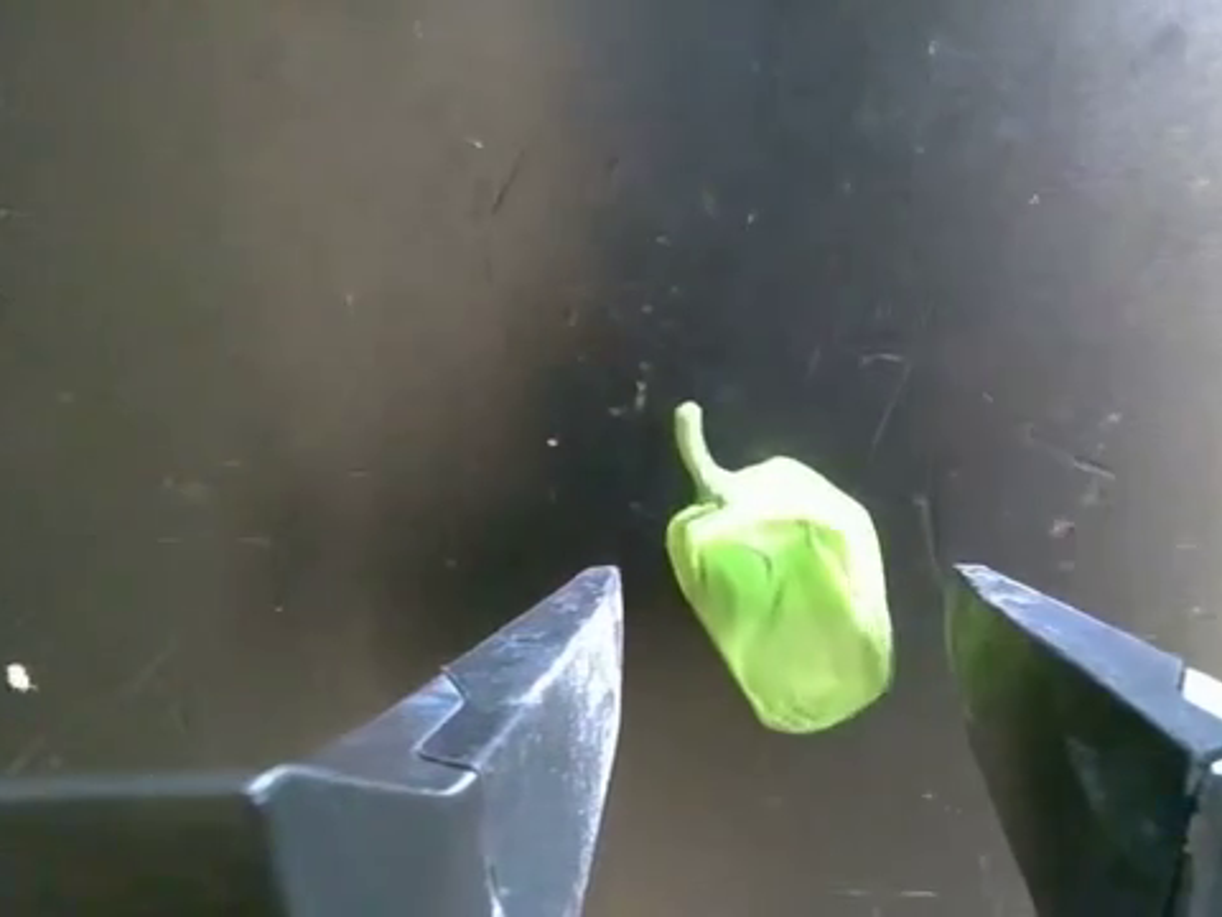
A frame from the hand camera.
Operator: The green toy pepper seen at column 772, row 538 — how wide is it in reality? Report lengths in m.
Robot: I'd say 0.028 m.
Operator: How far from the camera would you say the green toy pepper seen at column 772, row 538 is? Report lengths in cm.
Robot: It's 11.1 cm away.
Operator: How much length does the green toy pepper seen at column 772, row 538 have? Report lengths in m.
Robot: It measures roughly 0.050 m.
